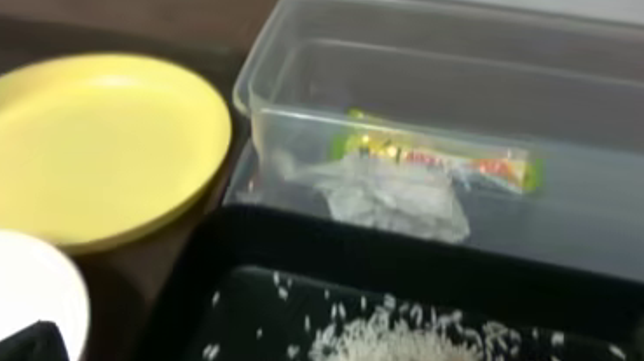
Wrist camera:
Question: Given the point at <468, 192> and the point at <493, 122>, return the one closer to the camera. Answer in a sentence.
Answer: Comparing how far the point at <468, 192> and the point at <493, 122> are from the camera, the nearer is the point at <468, 192>.

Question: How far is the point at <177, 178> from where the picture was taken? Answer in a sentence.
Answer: The point at <177, 178> appears at a camera distance of 0.356 meters.

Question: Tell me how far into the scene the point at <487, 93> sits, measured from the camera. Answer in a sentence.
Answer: From where the picture was taken, the point at <487, 93> is about 0.372 meters away.

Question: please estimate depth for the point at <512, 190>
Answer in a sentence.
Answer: The distance between the lens and the point at <512, 190> is 0.333 meters.

